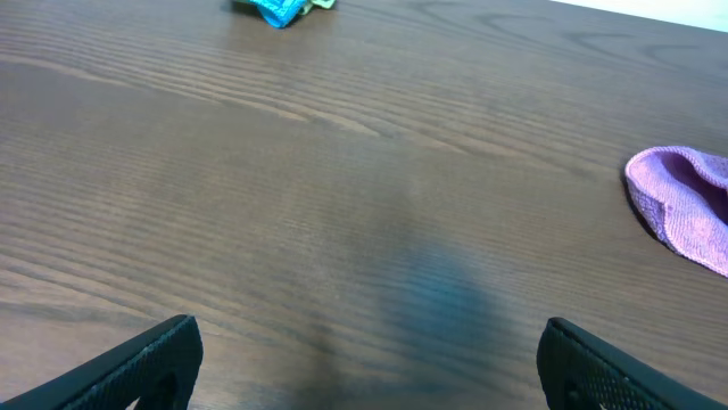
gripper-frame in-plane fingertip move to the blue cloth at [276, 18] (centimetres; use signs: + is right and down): [-9.2, -7.9]
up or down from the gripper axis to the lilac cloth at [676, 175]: down
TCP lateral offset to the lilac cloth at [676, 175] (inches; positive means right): +10.2
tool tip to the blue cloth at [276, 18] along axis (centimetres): 35.0
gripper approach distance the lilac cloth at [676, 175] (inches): 8.5
